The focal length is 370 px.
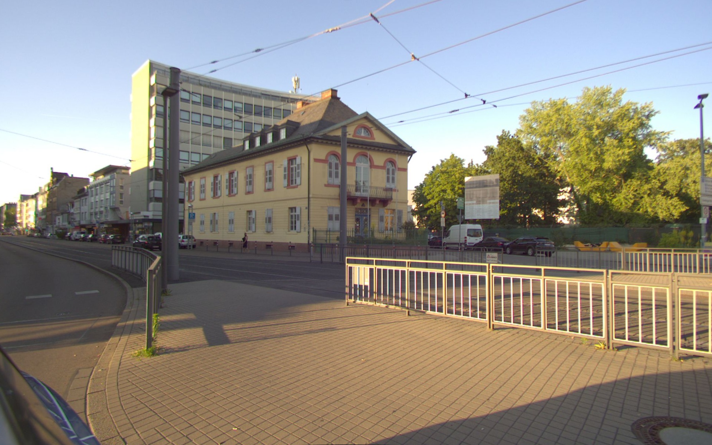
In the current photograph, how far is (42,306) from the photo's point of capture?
7.85m

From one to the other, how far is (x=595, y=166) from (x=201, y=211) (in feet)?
161

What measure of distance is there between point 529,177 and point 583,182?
675 cm

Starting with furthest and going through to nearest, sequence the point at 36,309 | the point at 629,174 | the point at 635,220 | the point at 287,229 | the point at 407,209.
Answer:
the point at 629,174 → the point at 635,220 → the point at 407,209 → the point at 287,229 → the point at 36,309

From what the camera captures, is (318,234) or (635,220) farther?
(635,220)

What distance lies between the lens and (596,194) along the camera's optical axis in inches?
1978

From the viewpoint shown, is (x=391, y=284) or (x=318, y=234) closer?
(x=391, y=284)

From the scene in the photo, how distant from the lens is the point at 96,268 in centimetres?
1585

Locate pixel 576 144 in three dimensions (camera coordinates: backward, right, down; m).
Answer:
(-47.26, 28.90, -9.52)

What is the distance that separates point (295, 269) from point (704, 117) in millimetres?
23299

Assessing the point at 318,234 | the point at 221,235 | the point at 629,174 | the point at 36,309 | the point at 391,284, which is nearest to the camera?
the point at 36,309

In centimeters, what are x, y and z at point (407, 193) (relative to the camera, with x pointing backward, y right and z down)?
(-3368, 518, -251)

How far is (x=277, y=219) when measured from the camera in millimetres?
32720

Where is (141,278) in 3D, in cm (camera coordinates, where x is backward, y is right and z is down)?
(-1166, -659, 174)

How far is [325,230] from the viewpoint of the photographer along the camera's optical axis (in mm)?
29739

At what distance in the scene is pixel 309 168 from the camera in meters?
29.5

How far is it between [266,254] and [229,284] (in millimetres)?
19614

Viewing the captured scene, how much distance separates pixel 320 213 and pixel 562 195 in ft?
155

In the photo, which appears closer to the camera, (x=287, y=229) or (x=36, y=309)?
(x=36, y=309)

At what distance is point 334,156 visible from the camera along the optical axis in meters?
31.5

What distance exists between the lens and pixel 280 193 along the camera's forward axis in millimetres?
32336

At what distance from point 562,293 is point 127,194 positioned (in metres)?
79.5

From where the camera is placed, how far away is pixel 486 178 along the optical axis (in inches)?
2049
